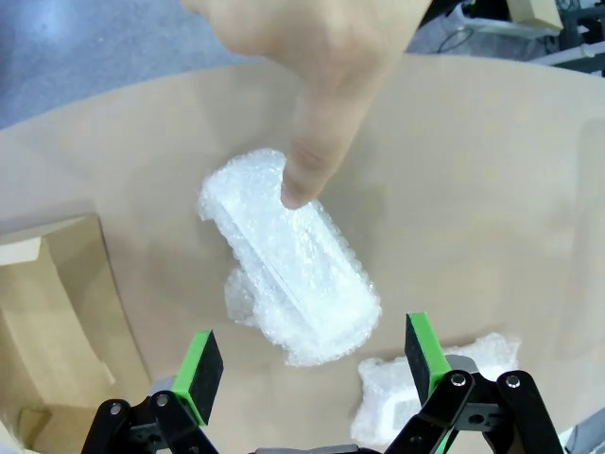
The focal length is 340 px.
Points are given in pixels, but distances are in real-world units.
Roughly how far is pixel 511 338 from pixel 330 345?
26.2 cm

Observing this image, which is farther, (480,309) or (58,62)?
(58,62)

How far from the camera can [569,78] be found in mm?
281

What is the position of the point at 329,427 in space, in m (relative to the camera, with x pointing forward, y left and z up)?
(0.350, -0.027, -0.222)

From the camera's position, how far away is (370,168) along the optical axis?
287mm

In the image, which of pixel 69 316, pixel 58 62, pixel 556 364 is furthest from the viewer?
pixel 58 62

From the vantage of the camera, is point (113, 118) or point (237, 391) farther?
point (237, 391)

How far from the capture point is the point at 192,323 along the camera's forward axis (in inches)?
12.00

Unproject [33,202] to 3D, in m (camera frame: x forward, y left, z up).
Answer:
(0.262, 0.267, 0.029)

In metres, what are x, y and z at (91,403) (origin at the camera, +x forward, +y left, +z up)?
(0.316, 0.254, -0.202)

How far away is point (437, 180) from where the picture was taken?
0.964 feet

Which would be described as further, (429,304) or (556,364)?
(556,364)

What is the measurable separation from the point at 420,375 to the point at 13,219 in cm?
37.9

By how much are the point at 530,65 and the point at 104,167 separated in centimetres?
43.0

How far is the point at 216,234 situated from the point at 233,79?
0.131 meters

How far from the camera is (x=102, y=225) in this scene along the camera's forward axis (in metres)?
0.275

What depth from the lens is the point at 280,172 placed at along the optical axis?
0.676ft

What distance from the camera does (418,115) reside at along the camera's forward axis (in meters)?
0.279

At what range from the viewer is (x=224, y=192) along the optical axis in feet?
0.661

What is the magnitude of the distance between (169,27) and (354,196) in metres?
1.112

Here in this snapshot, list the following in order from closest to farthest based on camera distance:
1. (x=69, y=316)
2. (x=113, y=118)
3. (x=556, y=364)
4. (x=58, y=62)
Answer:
(x=113, y=118), (x=69, y=316), (x=556, y=364), (x=58, y=62)

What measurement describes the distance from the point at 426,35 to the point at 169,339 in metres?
1.261

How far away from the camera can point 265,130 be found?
0.892 feet
